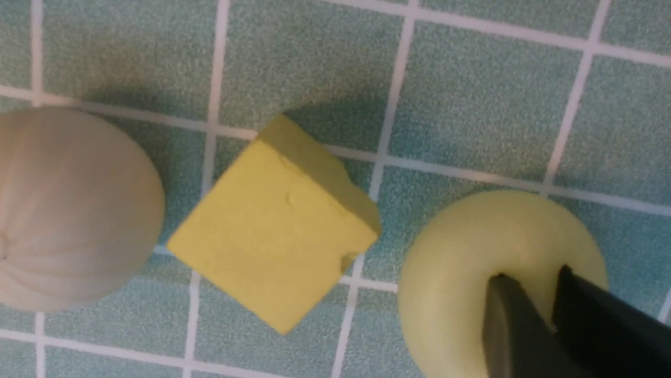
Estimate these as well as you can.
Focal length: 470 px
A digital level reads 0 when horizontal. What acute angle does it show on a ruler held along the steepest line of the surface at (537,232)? roughly 44°
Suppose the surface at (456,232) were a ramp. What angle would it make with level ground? roughly 65°
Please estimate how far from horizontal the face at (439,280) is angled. roughly 47°
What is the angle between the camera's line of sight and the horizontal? roughly 74°
